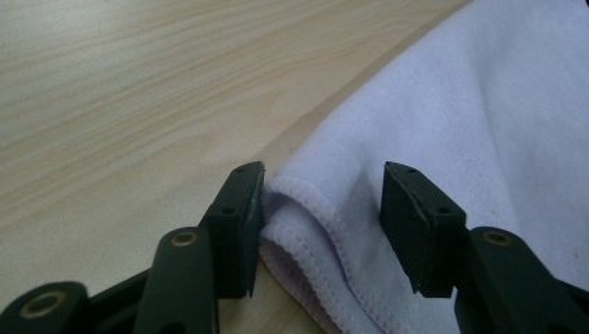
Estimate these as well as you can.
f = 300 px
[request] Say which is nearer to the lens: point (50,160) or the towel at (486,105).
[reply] point (50,160)
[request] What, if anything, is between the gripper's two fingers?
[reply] The folded corner of a pale cloth is between the fingers, and the left finger appears to touch it.
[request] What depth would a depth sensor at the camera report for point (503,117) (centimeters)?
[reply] 18.3cm
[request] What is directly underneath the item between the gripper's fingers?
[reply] A wood-grain surface
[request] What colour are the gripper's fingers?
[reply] The gripper's fingers are black.
